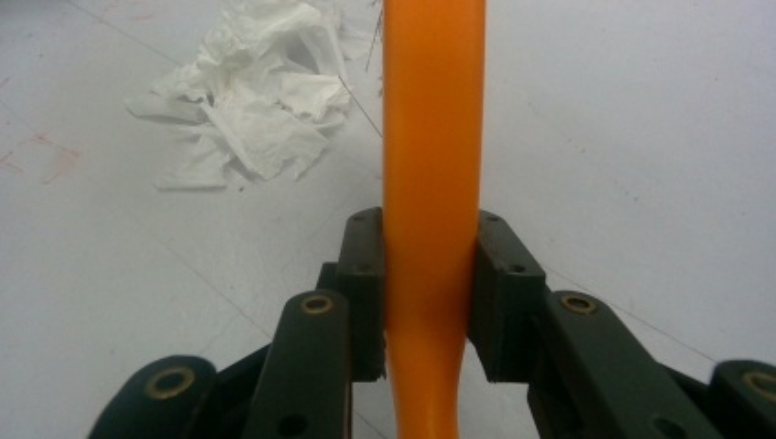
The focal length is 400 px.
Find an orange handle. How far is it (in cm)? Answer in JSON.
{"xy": [434, 28], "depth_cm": 8.2}
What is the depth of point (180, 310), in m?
0.17
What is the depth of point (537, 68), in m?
0.24
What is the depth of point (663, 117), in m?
0.21
